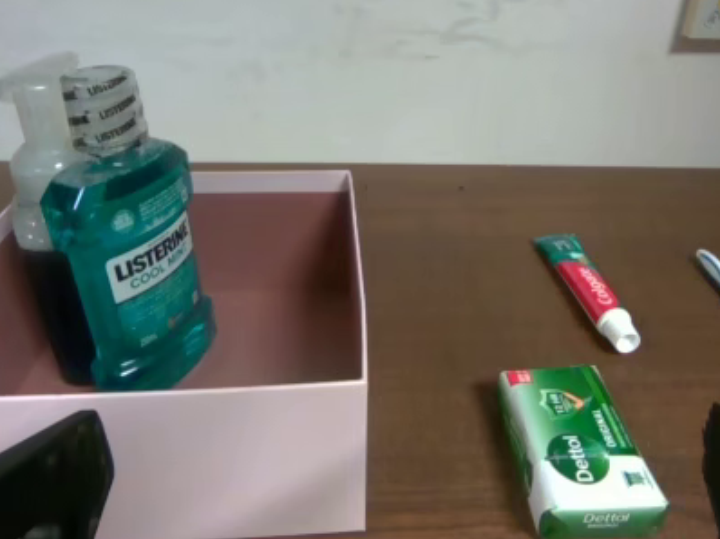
Q: If the camera's view of one object were obstructed by the other after lining them up, which would be getting obstructed, the mouthwash bottle at [116, 199] or the toothpaste tube at [559, 246]?
A: the toothpaste tube
Q: After flipping this image so top swaps with bottom, is the toothpaste tube at [559, 246] on the left or right?
A: right
Q: If a robot misplaced the mouthwash bottle at [116, 199] onto the toothpaste tube at [559, 246]'s location, which direction in the image fixes it, left or right?
A: left
Q: If you cut the picture in two and binned the half without the mouthwash bottle at [116, 199], which half, right or left, did you bin?
A: right
